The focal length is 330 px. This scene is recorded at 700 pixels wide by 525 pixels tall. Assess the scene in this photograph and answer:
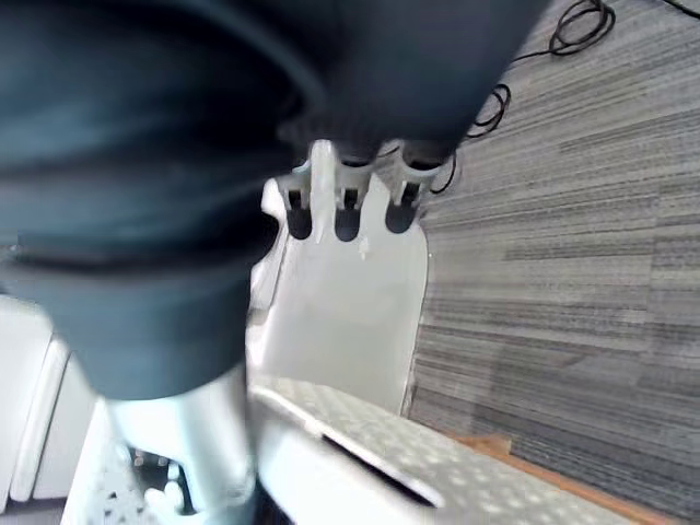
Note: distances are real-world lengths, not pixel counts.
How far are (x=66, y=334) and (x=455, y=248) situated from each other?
78.3 centimetres

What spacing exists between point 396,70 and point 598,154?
2.349 ft

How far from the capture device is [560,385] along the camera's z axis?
549 millimetres

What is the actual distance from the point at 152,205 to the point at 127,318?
0.080ft

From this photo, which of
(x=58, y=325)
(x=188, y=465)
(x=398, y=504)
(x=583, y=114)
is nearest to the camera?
(x=58, y=325)

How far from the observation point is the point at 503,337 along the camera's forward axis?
2.107 ft

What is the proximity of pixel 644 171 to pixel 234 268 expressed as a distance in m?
0.71

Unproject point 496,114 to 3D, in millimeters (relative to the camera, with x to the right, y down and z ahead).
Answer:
(363, -372, 771)

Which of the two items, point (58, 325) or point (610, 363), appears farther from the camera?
point (610, 363)

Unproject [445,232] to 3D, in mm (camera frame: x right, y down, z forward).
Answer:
(258, -104, 806)

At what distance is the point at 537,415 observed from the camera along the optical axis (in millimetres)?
557

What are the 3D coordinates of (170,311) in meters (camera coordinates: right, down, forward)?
(-0.030, 0.006, 0.060)

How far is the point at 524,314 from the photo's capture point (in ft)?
2.04

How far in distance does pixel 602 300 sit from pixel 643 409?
0.17 m

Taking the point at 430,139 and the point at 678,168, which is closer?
the point at 430,139

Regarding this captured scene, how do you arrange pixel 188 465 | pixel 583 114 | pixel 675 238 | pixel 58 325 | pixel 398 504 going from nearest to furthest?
pixel 58 325
pixel 188 465
pixel 398 504
pixel 675 238
pixel 583 114

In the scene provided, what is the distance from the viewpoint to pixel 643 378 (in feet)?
1.55

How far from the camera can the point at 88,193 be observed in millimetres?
44

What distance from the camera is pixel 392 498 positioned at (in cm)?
10.6

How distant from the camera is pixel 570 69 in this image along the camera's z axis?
656 mm

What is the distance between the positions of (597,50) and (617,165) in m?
0.25

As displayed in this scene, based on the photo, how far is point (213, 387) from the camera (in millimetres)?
75

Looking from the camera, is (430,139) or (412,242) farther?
(412,242)
